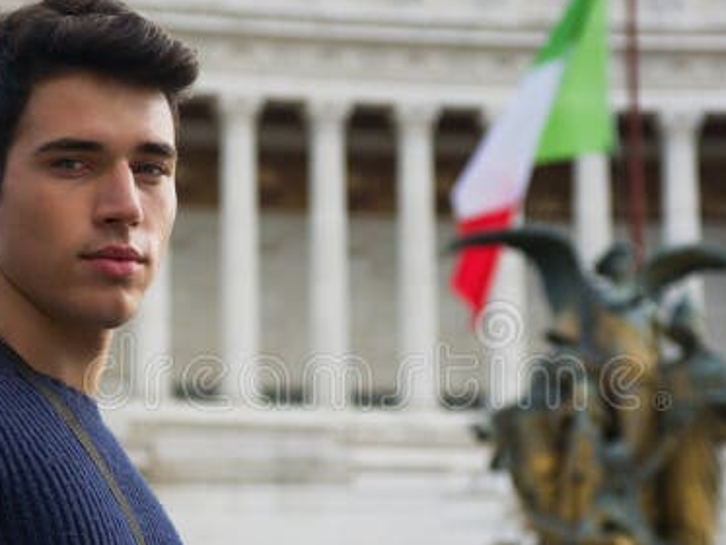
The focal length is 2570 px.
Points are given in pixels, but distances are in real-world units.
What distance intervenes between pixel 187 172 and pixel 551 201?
10551 millimetres

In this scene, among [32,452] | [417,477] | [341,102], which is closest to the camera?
[32,452]

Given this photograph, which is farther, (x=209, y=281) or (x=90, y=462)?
(x=209, y=281)

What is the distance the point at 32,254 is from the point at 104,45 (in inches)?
12.7

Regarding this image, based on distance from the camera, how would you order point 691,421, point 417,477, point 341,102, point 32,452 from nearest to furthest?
point 32,452, point 691,421, point 417,477, point 341,102

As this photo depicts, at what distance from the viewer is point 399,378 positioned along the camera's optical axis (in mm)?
70189

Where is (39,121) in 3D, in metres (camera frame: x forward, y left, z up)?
(3.76, 0.47, 0.22)

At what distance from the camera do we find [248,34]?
69131 mm

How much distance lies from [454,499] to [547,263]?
27949 mm

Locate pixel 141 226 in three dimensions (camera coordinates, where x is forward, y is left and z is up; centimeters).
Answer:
(375, 32, 7)

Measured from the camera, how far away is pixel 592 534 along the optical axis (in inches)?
725

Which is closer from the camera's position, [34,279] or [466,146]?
[34,279]

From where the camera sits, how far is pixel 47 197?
12.2 feet

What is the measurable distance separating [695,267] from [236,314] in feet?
157

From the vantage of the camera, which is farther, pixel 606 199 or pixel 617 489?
pixel 606 199

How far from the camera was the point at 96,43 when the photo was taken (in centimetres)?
377

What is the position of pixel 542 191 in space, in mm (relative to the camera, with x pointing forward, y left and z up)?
(74584, -5185, 2337)

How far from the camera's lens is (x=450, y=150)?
7451 cm

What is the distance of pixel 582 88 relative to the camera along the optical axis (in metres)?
38.4

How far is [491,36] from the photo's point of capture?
7003 cm

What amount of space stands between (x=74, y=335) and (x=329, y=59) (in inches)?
2612

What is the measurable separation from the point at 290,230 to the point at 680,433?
2206 inches

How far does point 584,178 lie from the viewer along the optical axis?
70960mm
